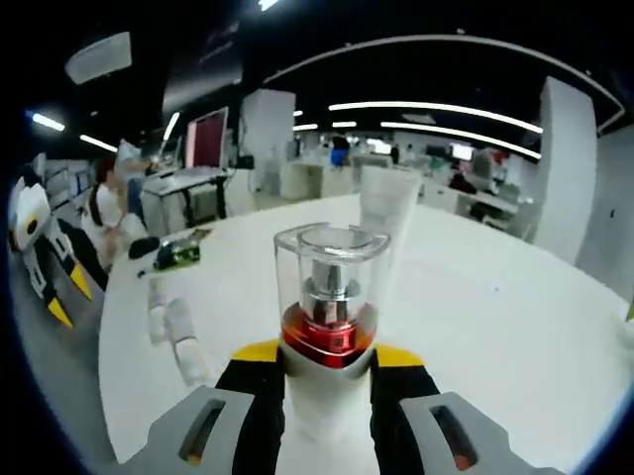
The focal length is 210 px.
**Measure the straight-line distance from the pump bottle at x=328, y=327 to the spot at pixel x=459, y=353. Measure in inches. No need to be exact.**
Around 9 inches, point to point.

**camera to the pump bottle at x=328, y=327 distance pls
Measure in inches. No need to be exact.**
Looks like 3 inches.

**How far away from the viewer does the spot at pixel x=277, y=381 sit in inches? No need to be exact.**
Close to 3 inches.

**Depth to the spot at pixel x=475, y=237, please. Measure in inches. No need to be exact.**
It's 23 inches away.

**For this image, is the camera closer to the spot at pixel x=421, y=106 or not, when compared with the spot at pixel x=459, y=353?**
no

